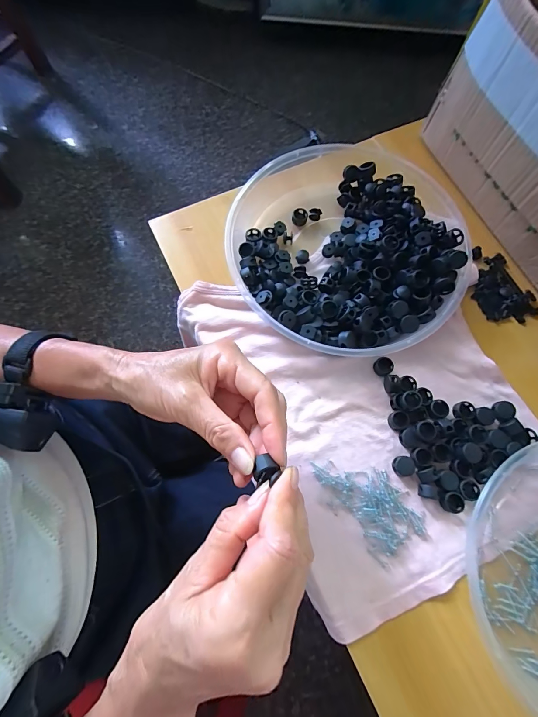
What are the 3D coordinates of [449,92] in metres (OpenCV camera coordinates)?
(0.193, -0.285, 0.350)

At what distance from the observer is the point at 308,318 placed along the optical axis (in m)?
0.302

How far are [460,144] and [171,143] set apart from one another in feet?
3.259

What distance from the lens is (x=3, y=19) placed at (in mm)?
1091

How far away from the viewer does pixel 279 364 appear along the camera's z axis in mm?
314

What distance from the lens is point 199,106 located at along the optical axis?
1.104m

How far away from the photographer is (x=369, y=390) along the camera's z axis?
1.020ft

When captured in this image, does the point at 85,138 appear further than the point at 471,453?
Yes

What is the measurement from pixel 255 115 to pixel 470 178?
100.9 centimetres

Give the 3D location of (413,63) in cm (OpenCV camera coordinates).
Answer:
(50.1, -102.2, 113.1)

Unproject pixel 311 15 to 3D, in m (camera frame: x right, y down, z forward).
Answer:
(0.144, -1.156, 1.099)

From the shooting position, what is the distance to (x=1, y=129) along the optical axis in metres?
1.027

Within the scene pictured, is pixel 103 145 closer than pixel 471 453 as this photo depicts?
No

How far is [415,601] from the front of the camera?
25.9 centimetres

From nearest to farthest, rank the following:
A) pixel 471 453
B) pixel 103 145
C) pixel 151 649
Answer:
1. pixel 151 649
2. pixel 471 453
3. pixel 103 145

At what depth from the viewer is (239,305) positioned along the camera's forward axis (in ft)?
1.093

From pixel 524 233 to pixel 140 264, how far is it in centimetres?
88.5

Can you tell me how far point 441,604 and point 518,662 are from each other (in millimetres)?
62

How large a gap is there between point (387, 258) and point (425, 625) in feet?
1.035

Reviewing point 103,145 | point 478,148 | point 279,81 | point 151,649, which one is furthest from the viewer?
point 279,81

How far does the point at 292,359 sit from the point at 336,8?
4.583ft

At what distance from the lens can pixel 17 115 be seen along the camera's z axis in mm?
1056

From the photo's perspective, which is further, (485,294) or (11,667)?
(485,294)
